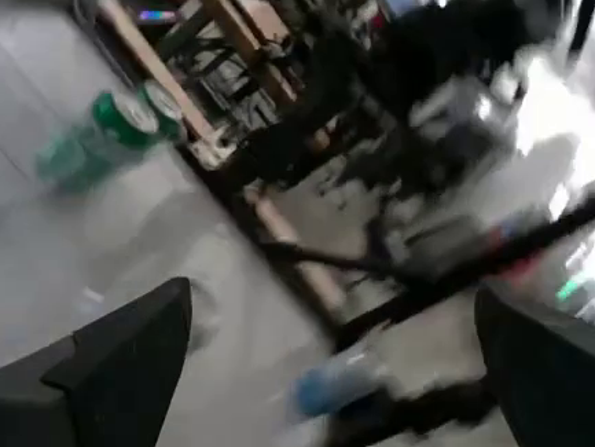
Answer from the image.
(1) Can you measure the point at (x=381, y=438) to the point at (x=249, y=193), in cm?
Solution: about 61.8 cm
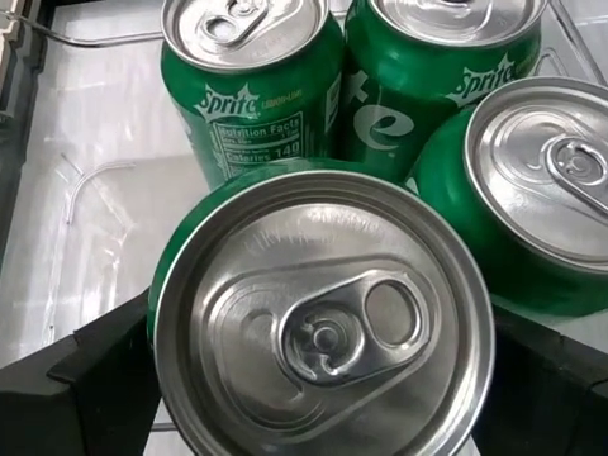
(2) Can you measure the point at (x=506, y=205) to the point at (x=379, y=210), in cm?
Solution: about 3.8 cm
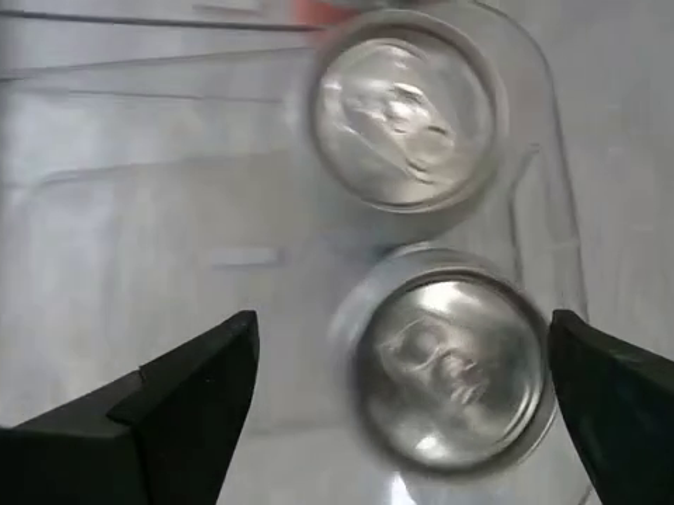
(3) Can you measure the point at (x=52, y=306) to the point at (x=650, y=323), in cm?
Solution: about 32.3 cm
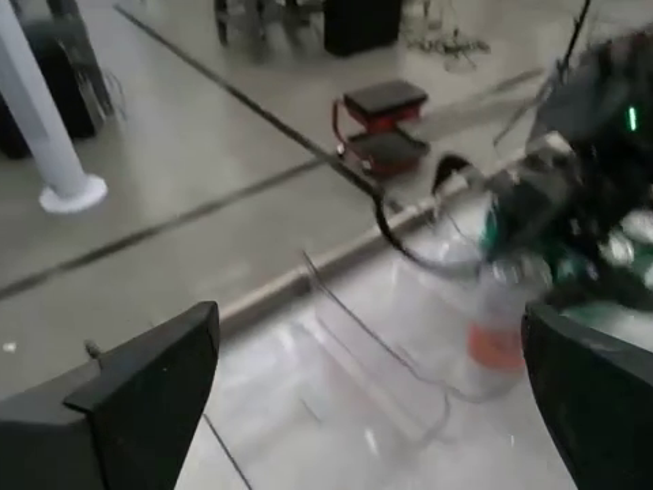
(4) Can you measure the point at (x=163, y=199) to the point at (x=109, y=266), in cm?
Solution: about 47.5 cm
